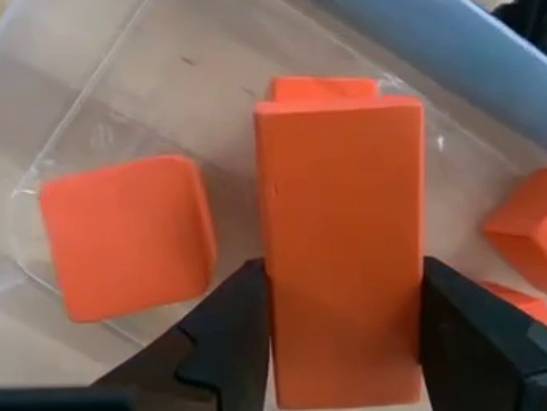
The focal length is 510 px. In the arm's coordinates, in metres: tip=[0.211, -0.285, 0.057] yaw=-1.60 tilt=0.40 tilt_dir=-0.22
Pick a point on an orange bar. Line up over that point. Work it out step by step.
Orange bar: at (341, 229)
Where the gripper would land: (342, 278)
Error right in the image ≈ -0.003 m
Error up in the image ≈ 0.012 m
Image right, in the arm's axes = (cos(yaw), sin(yaw)) = (cos(-1.60), sin(-1.60)) = (-0.029, -1.000)
Image up, in the arm's axes = (-sin(yaw), cos(yaw)) = (1.000, -0.029)
Move = error right · image right + error up · image up = -0.003 · (-0.029, -1.000) + 0.012 · (1.000, -0.029) = (0.012, 0.003) m
Goal = tip + move = (0.211, -0.285) + (0.012, 0.003) = (0.223, -0.282) m
Distance to move = √(0.012² + 0.003²) = 0.012 m
Already lined up (within 0.02 m)? 0.012 < 0.02, so yes
